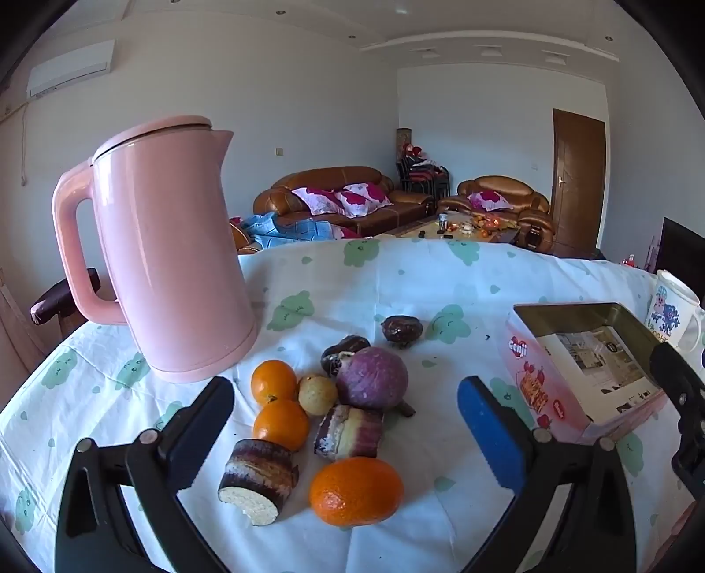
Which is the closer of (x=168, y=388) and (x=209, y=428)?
(x=209, y=428)

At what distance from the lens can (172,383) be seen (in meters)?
0.22

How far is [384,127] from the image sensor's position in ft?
11.89

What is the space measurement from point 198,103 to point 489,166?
3.92 meters

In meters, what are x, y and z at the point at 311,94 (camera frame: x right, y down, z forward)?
(-0.397, -2.459, 2.492)

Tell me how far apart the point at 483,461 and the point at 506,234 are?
2.15 metres

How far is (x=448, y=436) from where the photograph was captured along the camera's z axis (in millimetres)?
164

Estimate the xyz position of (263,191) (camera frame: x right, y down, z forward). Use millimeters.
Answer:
(-827, -1124, 2506)

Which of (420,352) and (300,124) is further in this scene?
(300,124)

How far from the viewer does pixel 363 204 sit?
2.58 metres

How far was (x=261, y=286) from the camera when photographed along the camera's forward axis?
33.2 cm

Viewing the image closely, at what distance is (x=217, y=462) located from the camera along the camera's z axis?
0.486 feet

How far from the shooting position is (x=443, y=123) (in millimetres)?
3444

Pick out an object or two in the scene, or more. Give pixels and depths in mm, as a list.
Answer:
- big orange [356, 492]: 101 mm
- small yellowish fruit [317, 395]: 162 mm
- purple round fruit [372, 378]: 164 mm
- pink kettle [176, 251]: 183 mm

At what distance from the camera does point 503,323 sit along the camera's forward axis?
0.27 metres

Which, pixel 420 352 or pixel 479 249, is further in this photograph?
pixel 479 249

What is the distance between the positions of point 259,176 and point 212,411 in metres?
2.79

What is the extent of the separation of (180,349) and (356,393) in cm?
16.2
